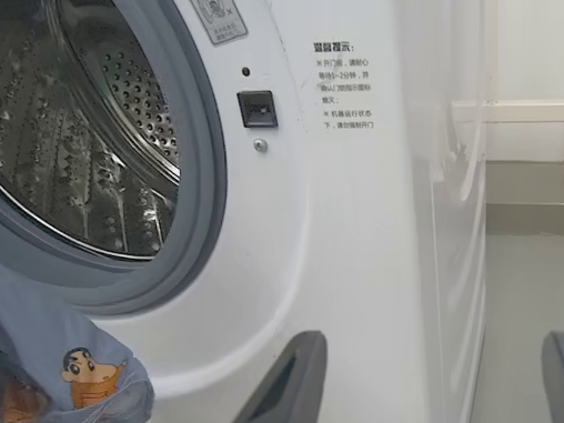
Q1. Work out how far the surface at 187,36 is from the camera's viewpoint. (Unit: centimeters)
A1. Close to 33.9 centimeters.

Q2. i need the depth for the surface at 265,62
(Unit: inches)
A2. The camera is 12.7 inches from the surface at 265,62.

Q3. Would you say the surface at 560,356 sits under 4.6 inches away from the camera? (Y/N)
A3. Y

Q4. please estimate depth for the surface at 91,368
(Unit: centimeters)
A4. The camera is 35.3 centimeters from the surface at 91,368.

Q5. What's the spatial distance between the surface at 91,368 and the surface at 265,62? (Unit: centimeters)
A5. About 20.7 centimeters apart.

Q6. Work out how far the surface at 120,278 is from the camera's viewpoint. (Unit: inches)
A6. Close to 18.3 inches.

